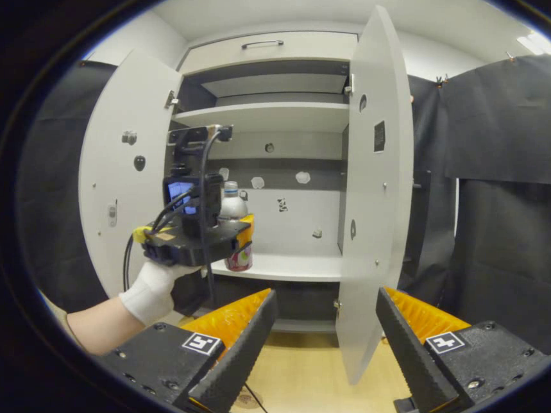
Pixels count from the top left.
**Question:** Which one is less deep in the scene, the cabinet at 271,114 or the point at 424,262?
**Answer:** The cabinet at 271,114

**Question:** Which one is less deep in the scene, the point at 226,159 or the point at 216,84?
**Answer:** The point at 216,84

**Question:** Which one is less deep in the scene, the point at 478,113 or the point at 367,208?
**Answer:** The point at 367,208

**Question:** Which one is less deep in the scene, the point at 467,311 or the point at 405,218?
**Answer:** The point at 405,218

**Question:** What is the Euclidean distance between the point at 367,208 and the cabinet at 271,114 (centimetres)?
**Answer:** About 39.1 cm

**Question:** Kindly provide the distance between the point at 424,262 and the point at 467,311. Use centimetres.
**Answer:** About 42.2 cm

